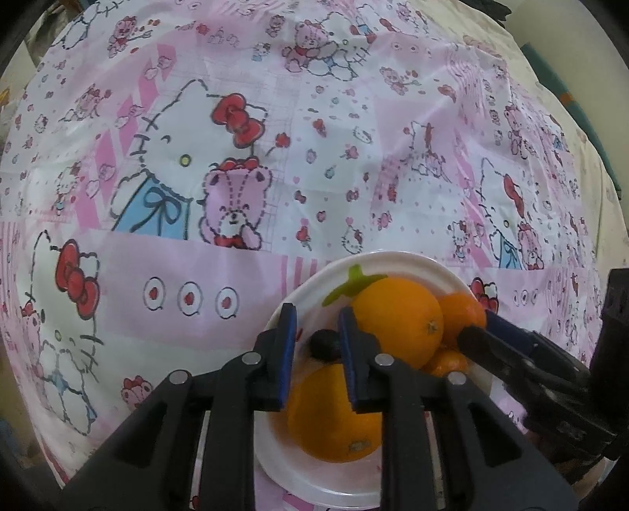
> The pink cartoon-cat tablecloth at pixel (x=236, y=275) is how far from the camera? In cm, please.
13.6
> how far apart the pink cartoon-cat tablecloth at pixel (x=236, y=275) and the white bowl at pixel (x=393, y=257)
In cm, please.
10.1
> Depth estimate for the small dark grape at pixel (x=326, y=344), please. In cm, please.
13.3
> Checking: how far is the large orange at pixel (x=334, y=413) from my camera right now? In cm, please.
9.7
